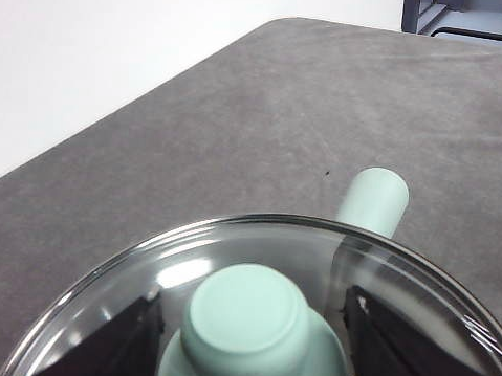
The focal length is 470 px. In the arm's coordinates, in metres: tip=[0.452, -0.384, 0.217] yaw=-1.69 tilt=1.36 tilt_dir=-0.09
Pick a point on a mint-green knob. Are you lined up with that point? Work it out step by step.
Mint-green knob: pixel (252, 339)
Spot straight below the gripper: (257, 303)
Gap right in the image ≈ 0.000 m
Gap up in the image ≈ -0.015 m
Image right, in the arm's axes = (cos(yaw), sin(yaw)) = (cos(-1.69), sin(-1.69)) = (-0.119, -0.993)
Image up, in the arm's axes = (-sin(yaw), cos(yaw)) = (0.993, -0.119)
Move = gap right × image right + gap up × image up = 0.000 × (-0.119, -0.993) + (-0.015) × (0.993, -0.119) = (-0.015, 0.002) m
Goal = tip + move = (0.452, -0.384) + (-0.015, 0.002) = (0.437, -0.382) m
Length of the move = √((-0.015)² + 0.002²) = 0.015 m
Lined up (within 0.02 m)? 0.015 < 0.02, so yes
